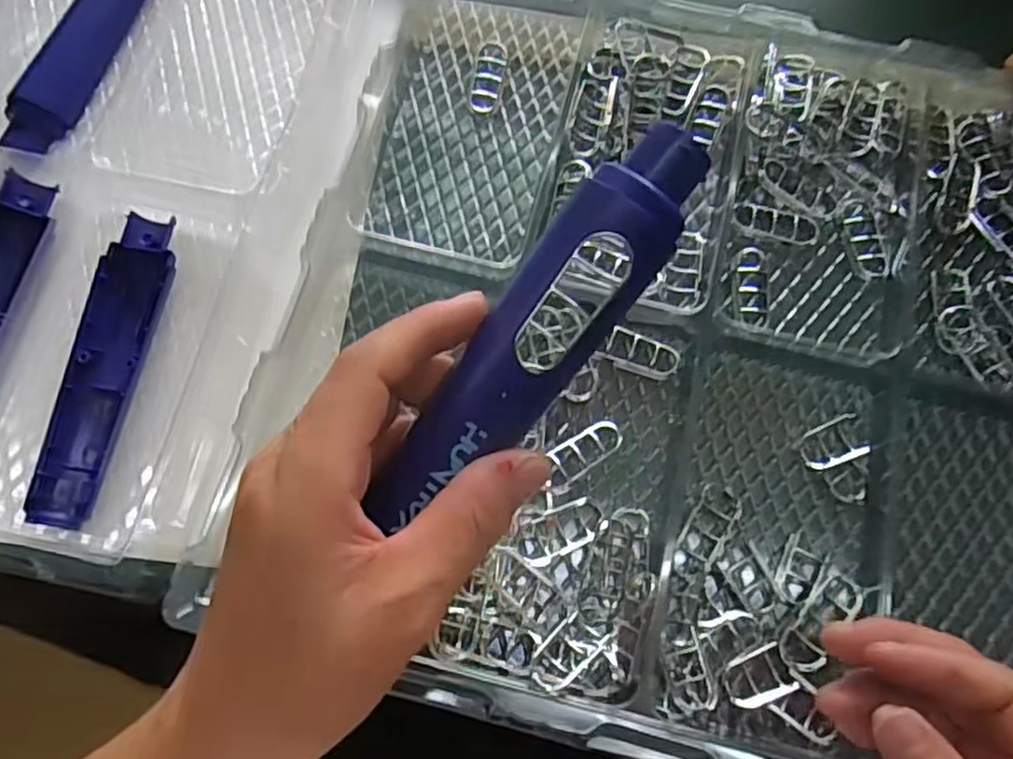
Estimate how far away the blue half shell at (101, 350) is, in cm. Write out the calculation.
Edges: (151, 221), (50, 525)
Actual size ~ 16.9 cm
Apparent size = sqrt((151 - 50)**2 + (525 - 221)**2) = 320 px
Focal length ~ 720 px
Depth = focal length * actual size / apparent size = 720 * 16.9 / 320 = 38.0 cm
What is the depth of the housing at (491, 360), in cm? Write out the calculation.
Edges: (689, 133), (387, 535)
Actual size ~ 16.6 cm
Apparent size = sqrt((689 - 387)**2 + (535 - 133)**2) = 503 px
Depth = focal length * actual size / apparent size = 720 * 16.6 / 503 = 23.8 cm
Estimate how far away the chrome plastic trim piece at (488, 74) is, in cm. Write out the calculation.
Edges: (496, 43), (482, 115)
Actual size ~ 4.7 cm
Apparent size = sqrt((496 - 482)**2 + (115 - 43)**2) = 73 px
Depth = focal length * actual size / apparent size = 720 * 4.7 / 73 = 46.4 cm
